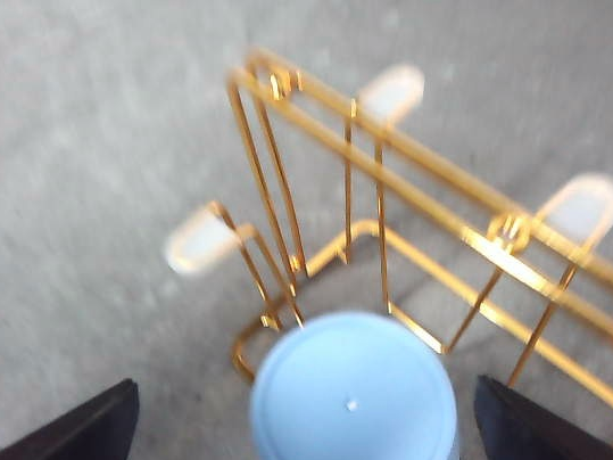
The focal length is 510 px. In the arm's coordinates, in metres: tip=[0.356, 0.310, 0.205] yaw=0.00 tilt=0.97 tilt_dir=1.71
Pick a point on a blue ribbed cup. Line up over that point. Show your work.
Blue ribbed cup: pixel (355, 416)
Where the gripper would land: (322, 420)
Offset right in the picture: about 0.009 m
Offset up in the picture: about 0.000 m
Picture right, in the arm's axes = (cos(yaw), sin(yaw)) = (cos(0.00), sin(0.00)) = (1.000, 0.000)
Picture up, in the arm's axes = (-sin(yaw), cos(yaw)) = (0.000, 1.000)
Move = offset right * picture right + offset up * picture up = 0.009 * (1.000, 0.000) + 0.000 * (0.000, 1.000) = (0.009, 0.000) m
New position = tip + move = (0.356, 0.310) + (0.009, 0.000) = (0.365, 0.310) m
Distance to move = sqrt(0.009^2 + 0.000^2) = 0.009 m
Lined up before the move (within 0.02 m)? 0.009 < 0.02, so yes
